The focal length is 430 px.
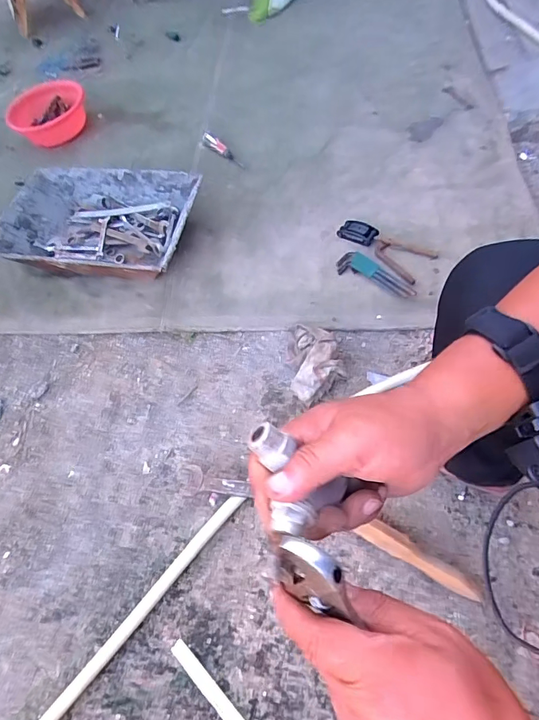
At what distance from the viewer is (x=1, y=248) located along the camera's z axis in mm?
948

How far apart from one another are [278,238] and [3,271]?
0.67 m

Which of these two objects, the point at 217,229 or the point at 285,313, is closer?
the point at 285,313

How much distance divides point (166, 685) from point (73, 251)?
869 millimetres

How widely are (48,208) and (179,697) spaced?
3.418 ft

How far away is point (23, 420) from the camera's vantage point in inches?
33.35

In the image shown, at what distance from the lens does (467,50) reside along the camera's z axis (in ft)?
4.06

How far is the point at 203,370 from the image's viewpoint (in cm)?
88.0

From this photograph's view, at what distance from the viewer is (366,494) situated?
278 millimetres

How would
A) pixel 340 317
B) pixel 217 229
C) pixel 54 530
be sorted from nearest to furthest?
pixel 54 530 → pixel 340 317 → pixel 217 229

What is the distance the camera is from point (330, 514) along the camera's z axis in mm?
266

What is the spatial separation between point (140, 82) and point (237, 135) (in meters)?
0.51

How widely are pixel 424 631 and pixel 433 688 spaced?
27 mm

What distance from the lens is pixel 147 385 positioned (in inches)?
34.47

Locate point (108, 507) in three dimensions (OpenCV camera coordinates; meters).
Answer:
(-0.287, 0.261, 0.762)

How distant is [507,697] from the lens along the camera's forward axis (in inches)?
9.10

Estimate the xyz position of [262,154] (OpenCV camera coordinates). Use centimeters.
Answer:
(-1.9, -53.8, 112.1)

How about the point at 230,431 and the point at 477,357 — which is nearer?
the point at 477,357

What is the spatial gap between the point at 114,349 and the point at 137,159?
0.59 metres

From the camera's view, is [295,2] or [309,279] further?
[295,2]

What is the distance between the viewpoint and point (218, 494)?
0.76 meters

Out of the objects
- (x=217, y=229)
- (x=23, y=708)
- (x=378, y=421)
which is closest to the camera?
(x=378, y=421)

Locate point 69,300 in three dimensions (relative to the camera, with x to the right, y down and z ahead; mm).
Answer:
(-468, -140, 985)
